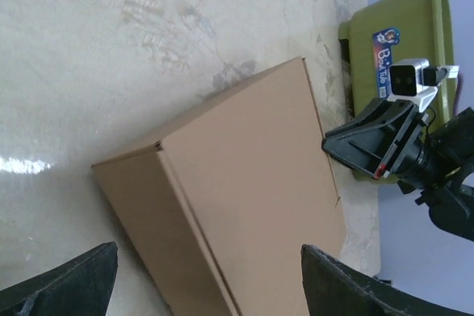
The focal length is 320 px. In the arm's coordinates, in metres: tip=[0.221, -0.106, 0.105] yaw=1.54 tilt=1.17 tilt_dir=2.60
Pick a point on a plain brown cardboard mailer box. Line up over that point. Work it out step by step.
Plain brown cardboard mailer box: pixel (218, 197)
Going straight down, the gripper lands at: (94, 240)
Error right in the picture ≈ 0.038 m
Error up in the picture ≈ 0.028 m
Picture right, in the arm's axes = (cos(yaw), sin(yaw)) = (cos(1.54), sin(1.54)) = (0.031, 1.000)
Picture up, in the arm's axes = (-sin(yaw), cos(yaw)) = (-1.000, 0.031)
Move = error right * picture right + error up * picture up = 0.038 * (0.031, 1.000) + 0.028 * (-1.000, 0.031) = (-0.027, 0.039) m
New position = tip + move = (0.221, -0.106) + (-0.027, 0.039) = (0.194, -0.067) m
Distance to move = sqrt((-0.027)^2 + 0.039^2) = 0.047 m
Already lined up (within 0.02 m)? 0.047 >= 0.02, so no
